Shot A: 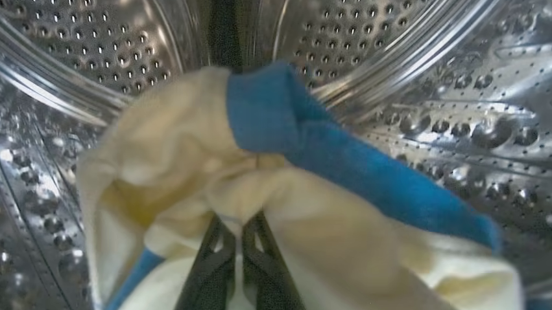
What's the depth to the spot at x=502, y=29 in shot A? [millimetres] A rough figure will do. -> ~227 mm
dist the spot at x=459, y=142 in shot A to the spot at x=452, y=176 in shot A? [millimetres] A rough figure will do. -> ~24 mm
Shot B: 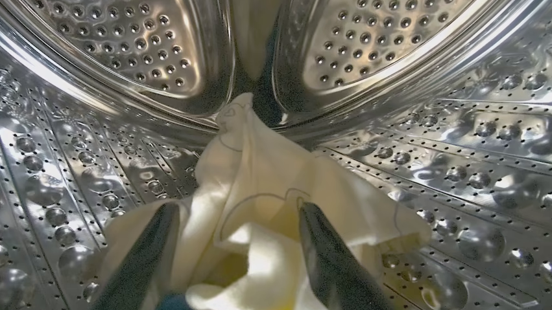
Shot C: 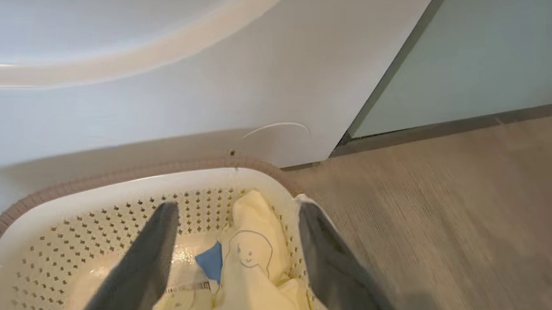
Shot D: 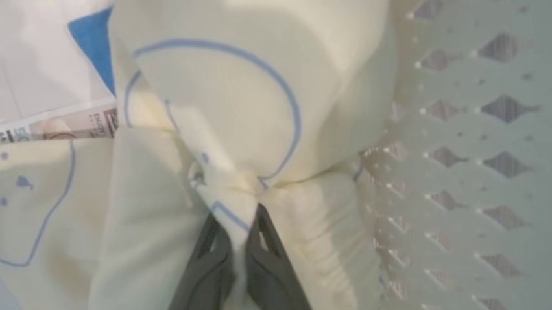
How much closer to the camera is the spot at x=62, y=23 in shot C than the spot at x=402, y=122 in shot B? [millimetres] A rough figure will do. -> 57 mm
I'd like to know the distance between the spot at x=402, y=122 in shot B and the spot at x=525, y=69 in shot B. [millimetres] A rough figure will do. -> ~79 mm
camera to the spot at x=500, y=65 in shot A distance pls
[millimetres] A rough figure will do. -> ~221 mm
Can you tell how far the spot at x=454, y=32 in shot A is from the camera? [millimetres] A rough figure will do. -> ~248 mm
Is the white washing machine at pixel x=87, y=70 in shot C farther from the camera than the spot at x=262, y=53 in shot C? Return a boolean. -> False
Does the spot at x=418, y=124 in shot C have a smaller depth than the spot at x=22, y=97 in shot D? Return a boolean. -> False
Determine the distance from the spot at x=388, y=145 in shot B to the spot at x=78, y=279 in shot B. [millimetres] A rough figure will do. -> ~227 mm
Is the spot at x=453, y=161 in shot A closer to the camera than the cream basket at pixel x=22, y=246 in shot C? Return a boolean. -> True
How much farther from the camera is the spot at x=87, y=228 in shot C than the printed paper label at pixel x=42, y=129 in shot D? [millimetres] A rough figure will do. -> 182 mm
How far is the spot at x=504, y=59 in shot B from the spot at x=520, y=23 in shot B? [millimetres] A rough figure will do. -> ~25 mm
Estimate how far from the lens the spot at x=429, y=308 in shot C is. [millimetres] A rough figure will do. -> ~425 mm
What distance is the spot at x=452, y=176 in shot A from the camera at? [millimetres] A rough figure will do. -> ~214 mm
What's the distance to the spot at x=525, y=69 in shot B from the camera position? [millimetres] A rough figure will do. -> ~214 mm
